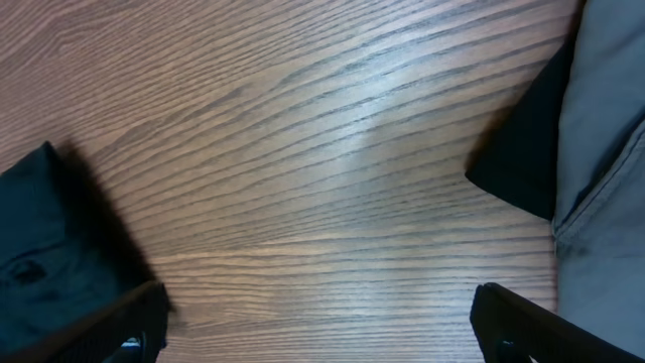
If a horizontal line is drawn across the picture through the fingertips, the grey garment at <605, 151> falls above it.
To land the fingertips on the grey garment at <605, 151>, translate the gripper 13.7 cm right, 1.9 cm up and 7.6 cm forward.
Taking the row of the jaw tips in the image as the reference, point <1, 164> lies above it.
